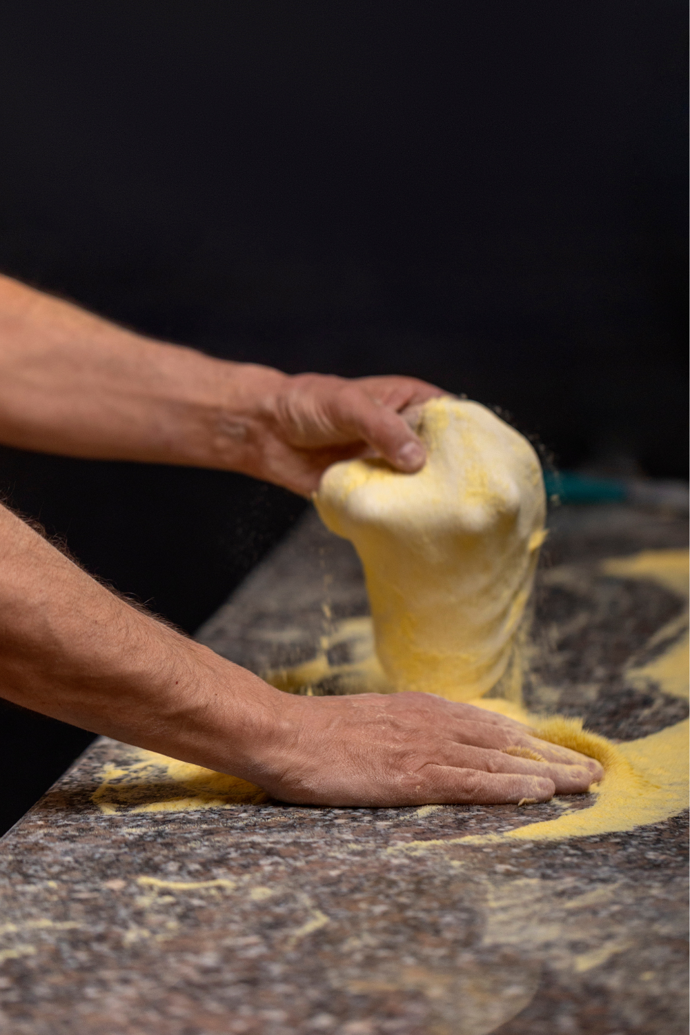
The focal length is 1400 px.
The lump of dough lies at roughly 75.9cm from the camera.
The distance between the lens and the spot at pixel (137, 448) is 89.7cm.
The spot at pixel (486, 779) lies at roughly 64.3cm from the camera.
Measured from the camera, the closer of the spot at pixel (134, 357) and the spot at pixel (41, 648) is the spot at pixel (41, 648).
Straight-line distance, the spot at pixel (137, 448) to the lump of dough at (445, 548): 24.0cm.
